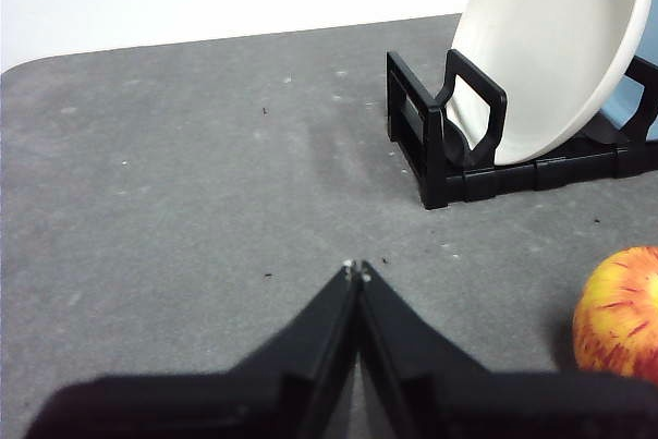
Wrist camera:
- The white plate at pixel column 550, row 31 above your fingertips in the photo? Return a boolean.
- True.
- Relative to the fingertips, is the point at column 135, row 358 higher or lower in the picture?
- Lower.
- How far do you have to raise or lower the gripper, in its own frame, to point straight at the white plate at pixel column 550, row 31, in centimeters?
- Up by 4.5 cm.
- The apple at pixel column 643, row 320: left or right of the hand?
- Right.
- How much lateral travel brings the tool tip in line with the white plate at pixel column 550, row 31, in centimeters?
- Right by 14.6 cm.
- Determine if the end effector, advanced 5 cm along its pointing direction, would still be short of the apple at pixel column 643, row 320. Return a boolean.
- False
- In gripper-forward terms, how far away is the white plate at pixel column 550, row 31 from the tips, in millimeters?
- 276 mm.
